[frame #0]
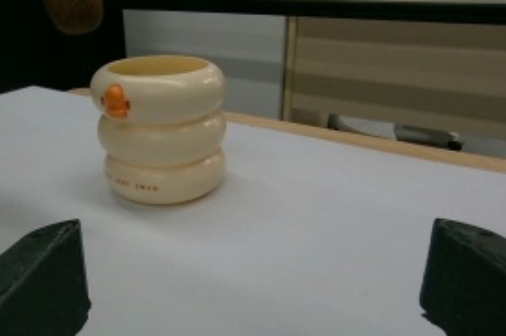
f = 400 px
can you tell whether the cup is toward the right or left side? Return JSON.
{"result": "left"}

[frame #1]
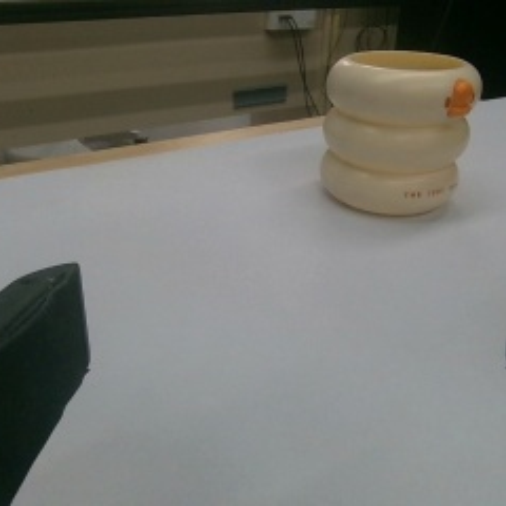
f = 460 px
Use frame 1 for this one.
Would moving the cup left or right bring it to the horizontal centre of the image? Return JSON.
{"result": "left"}

